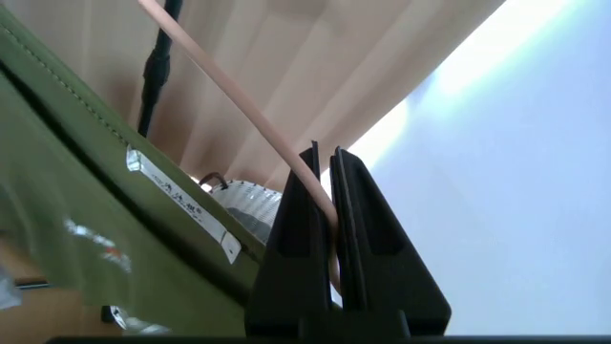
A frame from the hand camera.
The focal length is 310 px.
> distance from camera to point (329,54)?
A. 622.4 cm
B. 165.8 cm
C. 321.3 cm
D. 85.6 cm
D
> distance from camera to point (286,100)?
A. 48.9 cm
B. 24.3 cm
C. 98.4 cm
C
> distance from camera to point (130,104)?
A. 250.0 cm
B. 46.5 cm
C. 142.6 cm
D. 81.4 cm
D
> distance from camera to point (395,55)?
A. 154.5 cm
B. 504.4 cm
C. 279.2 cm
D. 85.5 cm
D
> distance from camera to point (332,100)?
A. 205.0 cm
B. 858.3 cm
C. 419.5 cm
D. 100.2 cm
D
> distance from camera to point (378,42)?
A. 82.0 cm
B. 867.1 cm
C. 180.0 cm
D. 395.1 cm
A
